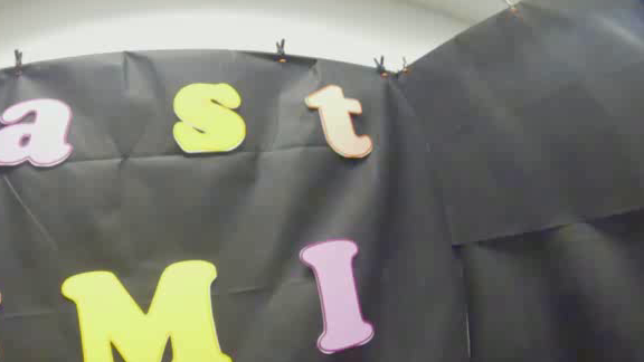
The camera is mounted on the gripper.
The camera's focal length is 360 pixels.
Relative to the camera, the spot at pixel [197, 30] sits at a depth of 1.102 m.
The spot at pixel [187, 208] and the spot at pixel [458, 191] sit about 0.799 m from each other.
The camera sees the spot at pixel [77, 196] at a depth of 0.676 m.
